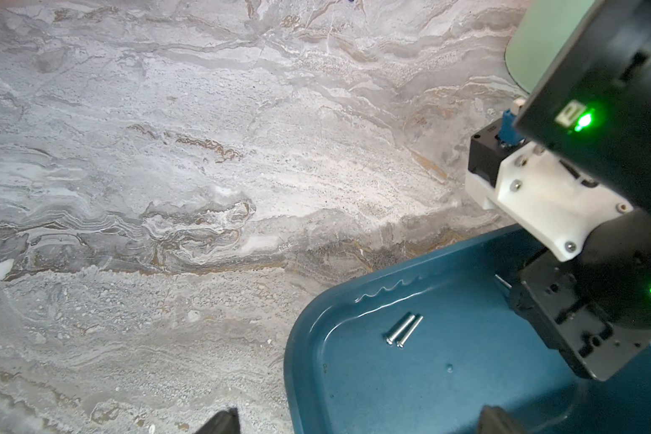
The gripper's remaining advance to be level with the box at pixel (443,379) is 4.2 in.
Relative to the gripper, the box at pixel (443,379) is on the right.
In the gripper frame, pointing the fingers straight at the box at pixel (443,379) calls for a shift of 2.8 in to the right and 4.1 in down.
